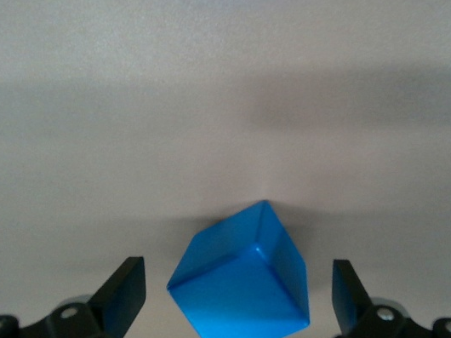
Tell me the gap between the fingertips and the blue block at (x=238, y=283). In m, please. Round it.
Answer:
Roughly 0.03 metres.
